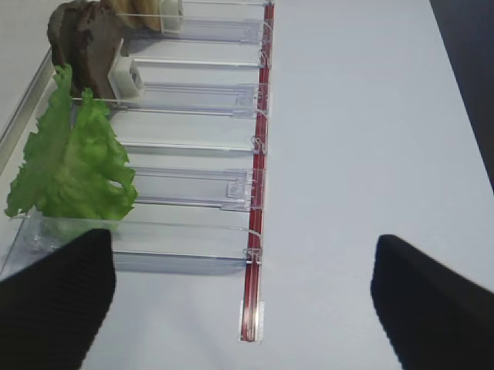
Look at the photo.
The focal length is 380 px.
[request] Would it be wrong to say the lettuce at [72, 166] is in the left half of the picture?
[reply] no
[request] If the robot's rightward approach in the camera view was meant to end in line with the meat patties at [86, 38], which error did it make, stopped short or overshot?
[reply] overshot
